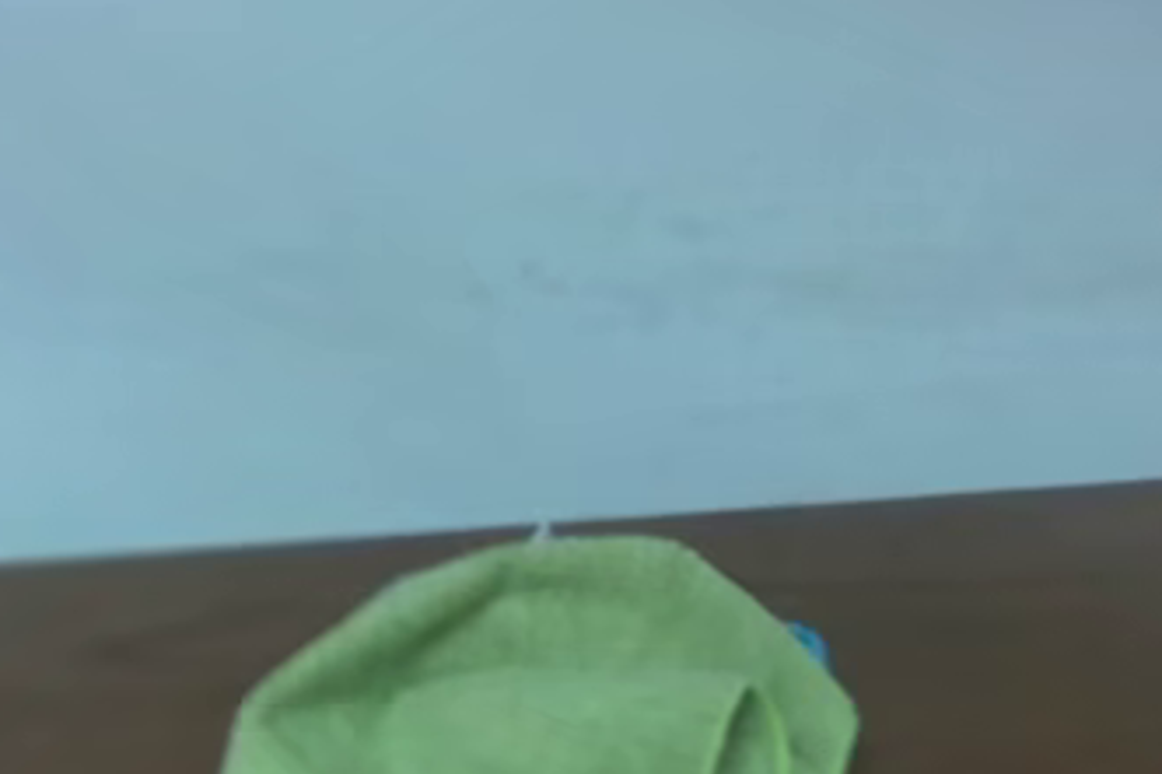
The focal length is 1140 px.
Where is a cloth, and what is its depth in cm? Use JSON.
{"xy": [544, 754], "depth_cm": 41.8}
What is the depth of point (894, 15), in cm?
60.1
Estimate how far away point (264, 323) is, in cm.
61.8
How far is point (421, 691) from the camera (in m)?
0.468
